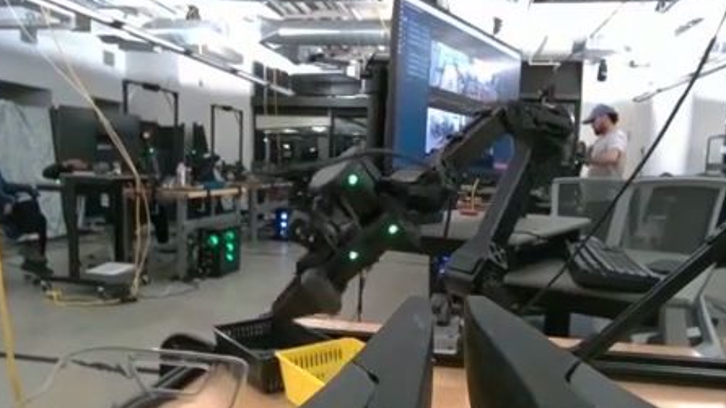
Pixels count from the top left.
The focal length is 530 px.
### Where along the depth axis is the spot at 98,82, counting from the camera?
5.95m.

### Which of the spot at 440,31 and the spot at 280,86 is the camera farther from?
The spot at 280,86.

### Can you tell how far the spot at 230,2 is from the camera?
5.57m.

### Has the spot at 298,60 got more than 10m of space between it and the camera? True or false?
False.

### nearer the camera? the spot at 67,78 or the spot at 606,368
The spot at 606,368.

